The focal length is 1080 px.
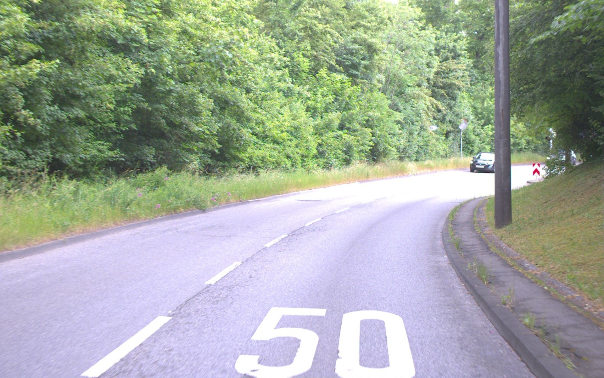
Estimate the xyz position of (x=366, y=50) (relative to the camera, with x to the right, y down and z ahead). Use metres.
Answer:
(3.54, -7.14, 57.65)

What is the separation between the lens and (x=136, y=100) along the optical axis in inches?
1079

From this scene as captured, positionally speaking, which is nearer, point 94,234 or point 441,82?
point 94,234

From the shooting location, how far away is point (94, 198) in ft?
77.7

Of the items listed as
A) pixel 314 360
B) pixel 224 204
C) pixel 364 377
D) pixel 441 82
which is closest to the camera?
pixel 364 377

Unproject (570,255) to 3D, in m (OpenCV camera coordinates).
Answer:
(3.99, 1.03, 15.90)

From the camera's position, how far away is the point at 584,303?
11614mm

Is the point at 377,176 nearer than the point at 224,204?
No

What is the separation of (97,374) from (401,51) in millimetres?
64012

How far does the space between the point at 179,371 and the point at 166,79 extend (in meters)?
20.4

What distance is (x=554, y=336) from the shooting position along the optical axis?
9.21m

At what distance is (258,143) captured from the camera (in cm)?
3986

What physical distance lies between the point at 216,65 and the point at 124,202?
24.4 ft

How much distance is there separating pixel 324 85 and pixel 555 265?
39.8 metres

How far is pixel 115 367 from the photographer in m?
8.39

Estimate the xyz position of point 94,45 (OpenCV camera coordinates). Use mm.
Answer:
(-4396, -2952, 23029)

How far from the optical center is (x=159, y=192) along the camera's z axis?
28.5 meters

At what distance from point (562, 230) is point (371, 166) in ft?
123

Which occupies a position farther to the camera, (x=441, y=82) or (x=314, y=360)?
(x=441, y=82)

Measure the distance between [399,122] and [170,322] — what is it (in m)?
53.8

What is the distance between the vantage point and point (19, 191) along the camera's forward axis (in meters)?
22.1

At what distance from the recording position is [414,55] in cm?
7743

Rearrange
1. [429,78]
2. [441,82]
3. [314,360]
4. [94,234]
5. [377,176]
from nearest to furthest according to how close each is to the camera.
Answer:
[314,360]
[94,234]
[377,176]
[429,78]
[441,82]
